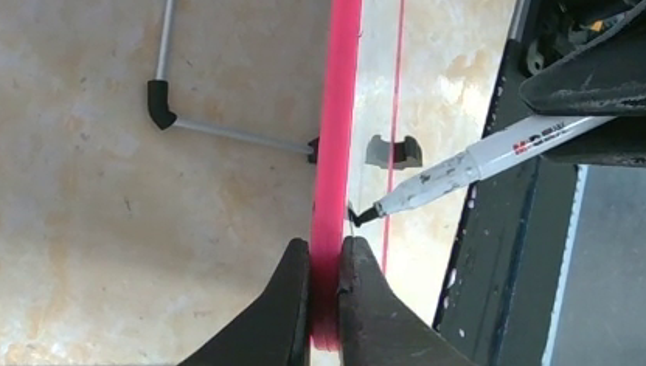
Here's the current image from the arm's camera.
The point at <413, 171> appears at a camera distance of 46.2 centimetres.
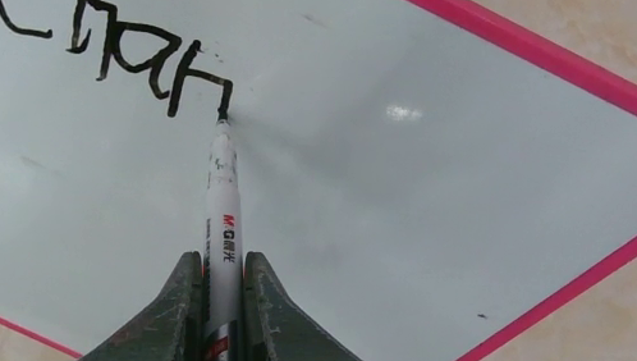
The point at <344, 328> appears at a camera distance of 24.2 centimetres.
